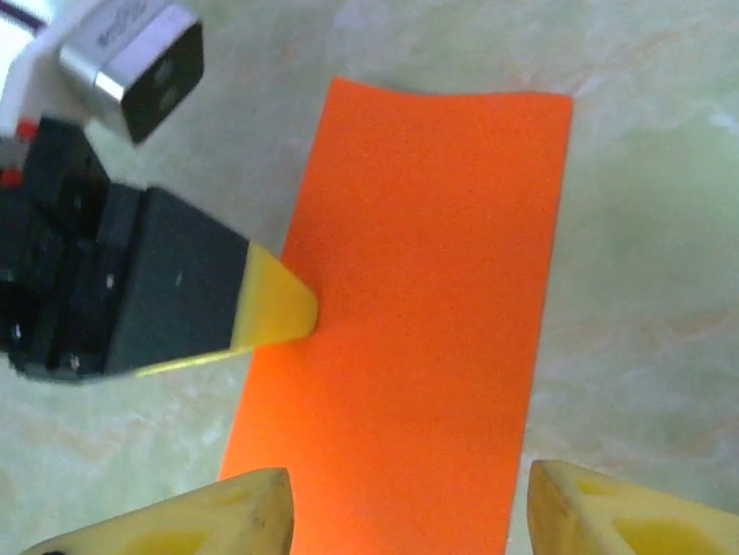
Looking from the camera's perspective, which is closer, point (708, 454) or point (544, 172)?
point (708, 454)

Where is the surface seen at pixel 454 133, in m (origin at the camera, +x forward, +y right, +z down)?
(0.219, 0.035, -0.060)

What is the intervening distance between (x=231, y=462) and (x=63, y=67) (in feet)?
0.52

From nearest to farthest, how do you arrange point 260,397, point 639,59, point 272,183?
point 639,59, point 260,397, point 272,183

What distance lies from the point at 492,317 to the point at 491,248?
0.03 meters

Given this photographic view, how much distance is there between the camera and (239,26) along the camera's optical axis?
1.039 ft

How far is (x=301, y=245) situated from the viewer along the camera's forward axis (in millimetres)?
238

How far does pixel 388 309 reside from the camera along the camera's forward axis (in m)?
0.21

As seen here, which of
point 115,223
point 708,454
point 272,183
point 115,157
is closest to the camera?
point 708,454

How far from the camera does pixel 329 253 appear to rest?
0.755 feet

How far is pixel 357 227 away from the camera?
227mm

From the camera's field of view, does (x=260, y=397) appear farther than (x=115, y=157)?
No

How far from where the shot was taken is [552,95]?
0.664ft

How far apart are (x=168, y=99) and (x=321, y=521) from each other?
0.17 metres

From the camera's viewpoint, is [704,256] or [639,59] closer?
[704,256]

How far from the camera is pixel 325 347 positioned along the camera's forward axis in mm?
218

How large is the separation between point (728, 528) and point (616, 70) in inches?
6.87

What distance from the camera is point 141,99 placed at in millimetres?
187

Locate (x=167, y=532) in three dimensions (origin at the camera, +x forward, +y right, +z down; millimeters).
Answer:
(73, -27, 35)

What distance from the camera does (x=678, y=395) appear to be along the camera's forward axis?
0.504 ft

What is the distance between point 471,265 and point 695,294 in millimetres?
75

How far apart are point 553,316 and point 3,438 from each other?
0.32m

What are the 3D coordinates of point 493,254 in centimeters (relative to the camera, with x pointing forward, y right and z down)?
(19.6, 4.6, -0.8)
